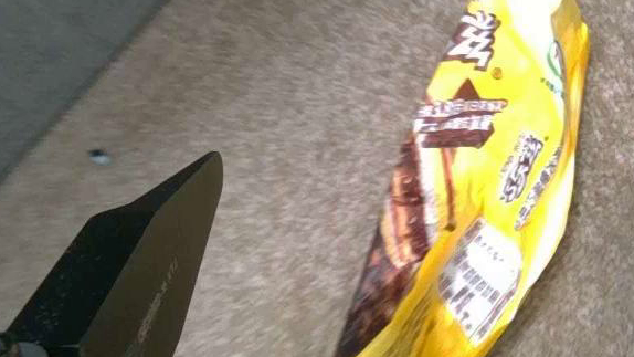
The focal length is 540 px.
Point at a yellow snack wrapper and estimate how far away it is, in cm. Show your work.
Position in the image: (473, 221)
Endpoints: (377, 228), (521, 302)
Apparent span = √((521 - 377)² + (302 - 228)²) = 162 px
Physical span ≈ 6.6 cm
Depth = focal length · physical span / apparent span = 540 · 6.6 / 162 = 22.0 cm
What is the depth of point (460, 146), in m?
0.236
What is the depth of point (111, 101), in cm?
31.3
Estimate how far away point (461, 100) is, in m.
0.237
